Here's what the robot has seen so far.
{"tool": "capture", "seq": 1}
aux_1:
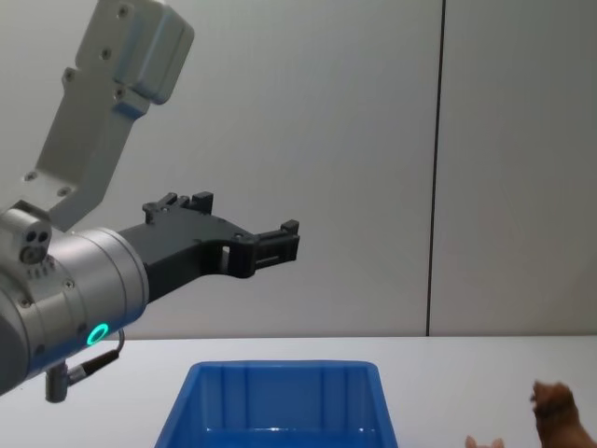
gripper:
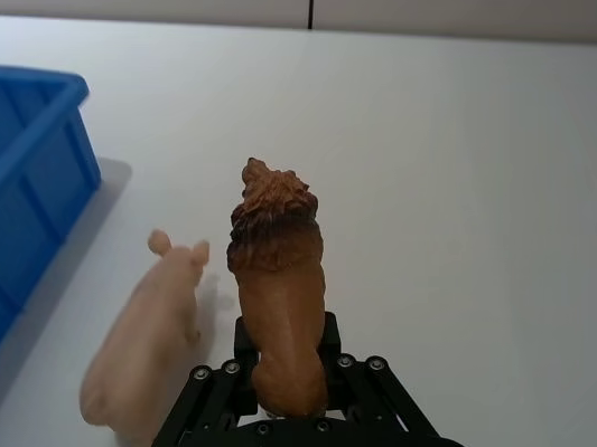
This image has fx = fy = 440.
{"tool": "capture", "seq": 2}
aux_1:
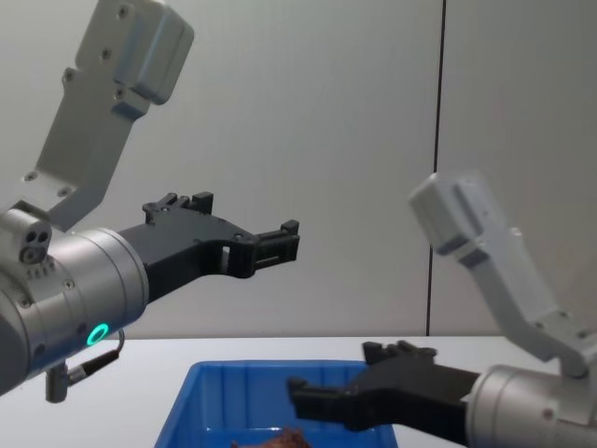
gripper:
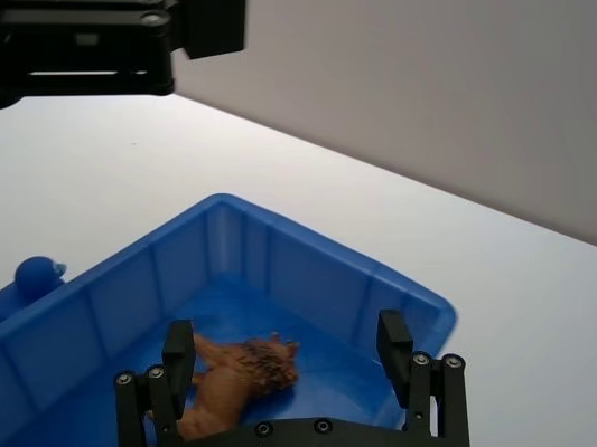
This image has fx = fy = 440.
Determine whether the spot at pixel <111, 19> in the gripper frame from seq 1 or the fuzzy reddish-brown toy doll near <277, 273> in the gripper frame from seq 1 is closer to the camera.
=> fuzzy reddish-brown toy doll near <277, 273> in the gripper frame from seq 1
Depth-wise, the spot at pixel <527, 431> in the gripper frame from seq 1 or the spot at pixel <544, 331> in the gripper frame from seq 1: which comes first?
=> spot at pixel <527, 431> in the gripper frame from seq 1
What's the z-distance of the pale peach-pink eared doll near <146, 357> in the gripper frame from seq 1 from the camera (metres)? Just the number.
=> 0.162
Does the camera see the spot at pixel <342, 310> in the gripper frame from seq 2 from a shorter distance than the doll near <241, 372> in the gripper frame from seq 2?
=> No
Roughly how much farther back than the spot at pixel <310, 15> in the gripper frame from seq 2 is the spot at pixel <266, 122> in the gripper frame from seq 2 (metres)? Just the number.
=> 0.102
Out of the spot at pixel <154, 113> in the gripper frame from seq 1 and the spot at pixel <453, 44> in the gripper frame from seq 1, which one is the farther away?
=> spot at pixel <453, 44> in the gripper frame from seq 1
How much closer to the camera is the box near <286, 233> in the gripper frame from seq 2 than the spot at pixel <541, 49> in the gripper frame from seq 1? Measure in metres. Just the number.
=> 0.149
